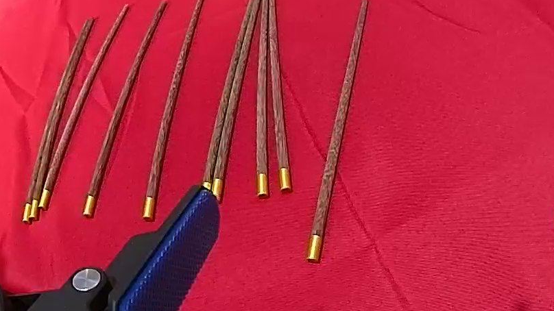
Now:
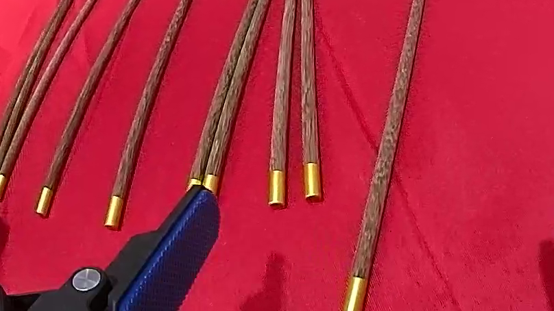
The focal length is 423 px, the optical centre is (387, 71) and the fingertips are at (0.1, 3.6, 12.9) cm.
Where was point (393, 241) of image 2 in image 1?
[338, 215]
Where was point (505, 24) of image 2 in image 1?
[416, 70]
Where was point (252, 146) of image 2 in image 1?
[243, 159]
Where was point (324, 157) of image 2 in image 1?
[292, 164]
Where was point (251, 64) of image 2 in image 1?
[238, 104]
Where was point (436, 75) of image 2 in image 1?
[367, 109]
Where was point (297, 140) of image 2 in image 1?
[274, 154]
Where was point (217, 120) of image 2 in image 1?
[218, 143]
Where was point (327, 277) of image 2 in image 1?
[296, 238]
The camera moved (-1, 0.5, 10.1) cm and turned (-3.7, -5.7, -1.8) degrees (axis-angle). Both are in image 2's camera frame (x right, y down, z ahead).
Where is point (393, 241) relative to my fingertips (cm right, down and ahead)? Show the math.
In image 1: (338, 215)
Lens distortion: small
With the camera's turn undone = (338, 215) rotated by (3.7, 5.7, 1.8) degrees = (377, 183)
Disparity in y = 183 - 241 = -58 px
Pixels from centre = 183 - 71 = 112 px
Depth = (focal length × move down - pixels from centre × move ahead) / disparity = (423 × 0.5 - 112 × 10.1) / (-58) = (211.5 - 1131.2) / (-58) = -919.7 / (-58) = 15.9 cm
Right of the camera ≈ 0.2 cm
Down from the camera ≈ 6.7 cm
From the fingertips = (right, down, depth) - fingertips = (0.2, 6.7, 15.9) - (0.1, 3.6, 12.9) = (0.1, 3.1, 3.0) cm
Between the fingers? no
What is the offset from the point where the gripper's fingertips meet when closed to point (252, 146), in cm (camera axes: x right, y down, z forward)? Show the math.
In image 1: (243, 159)
Lens distortion: too large to triangulate
Depth ≈ 18.9 cm
Right of the camera ≈ -6.3 cm
Down from the camera ≈ 3.5 cm
From the fingertips = (right, down, depth) - fingertips = (-6.3, 3.5, 18.9) - (0.1, 3.6, 12.9) = (-6.4, -0.1, 6.0) cm
Between the fingers? no
